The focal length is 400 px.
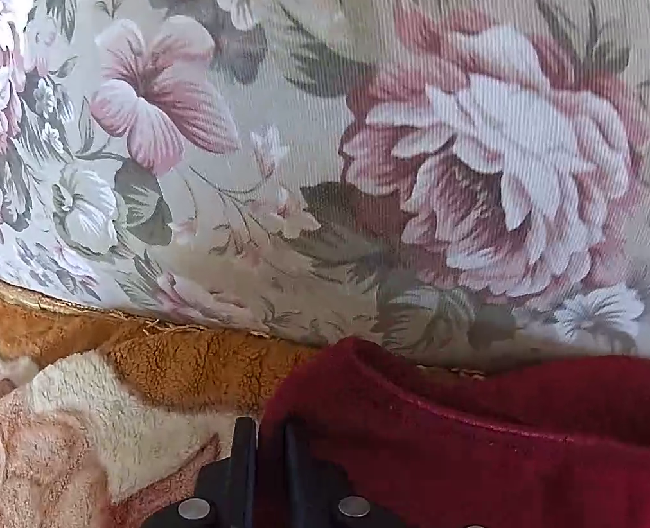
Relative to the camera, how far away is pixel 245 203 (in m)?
0.131

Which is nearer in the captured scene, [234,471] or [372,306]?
[234,471]

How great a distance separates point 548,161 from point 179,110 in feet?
0.360

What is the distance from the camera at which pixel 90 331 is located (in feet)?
0.773

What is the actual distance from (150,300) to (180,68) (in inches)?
5.40

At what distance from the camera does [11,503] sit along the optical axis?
0.153 meters

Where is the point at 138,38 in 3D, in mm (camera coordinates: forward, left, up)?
(109, 58, 81)

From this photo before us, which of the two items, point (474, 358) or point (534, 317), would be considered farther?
point (474, 358)

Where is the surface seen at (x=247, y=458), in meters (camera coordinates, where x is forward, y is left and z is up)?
(0.082, 0.017, -0.045)

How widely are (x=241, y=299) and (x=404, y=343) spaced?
0.235 feet

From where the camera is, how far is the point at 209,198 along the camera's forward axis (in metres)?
0.136

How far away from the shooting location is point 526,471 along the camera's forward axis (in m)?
0.103

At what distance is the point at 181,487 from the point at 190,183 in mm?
129

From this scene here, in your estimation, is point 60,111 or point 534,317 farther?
point 60,111

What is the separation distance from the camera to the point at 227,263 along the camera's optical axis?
6.04 inches

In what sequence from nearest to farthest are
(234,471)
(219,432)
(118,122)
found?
1. (234,471)
2. (118,122)
3. (219,432)

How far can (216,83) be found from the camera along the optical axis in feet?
0.358

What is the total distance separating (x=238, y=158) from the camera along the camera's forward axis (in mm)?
122

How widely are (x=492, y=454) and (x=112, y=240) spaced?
7.36 inches

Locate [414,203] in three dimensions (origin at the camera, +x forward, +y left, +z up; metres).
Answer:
(0.108, -0.025, 0.017)

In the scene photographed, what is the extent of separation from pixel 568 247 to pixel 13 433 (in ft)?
0.992

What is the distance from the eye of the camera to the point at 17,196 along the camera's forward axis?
0.183 metres

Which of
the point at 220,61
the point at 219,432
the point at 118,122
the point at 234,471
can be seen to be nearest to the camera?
the point at 234,471
